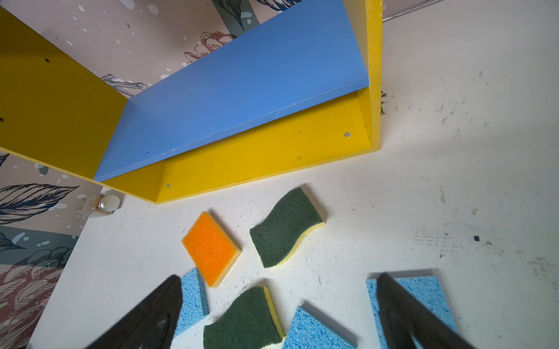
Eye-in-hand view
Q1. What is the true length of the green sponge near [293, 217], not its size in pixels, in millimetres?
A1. It comes to about 109 mm.

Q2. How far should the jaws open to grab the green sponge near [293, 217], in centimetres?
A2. Approximately 6.4 cm.

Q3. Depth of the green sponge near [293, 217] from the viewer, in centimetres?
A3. About 30.1 cm.

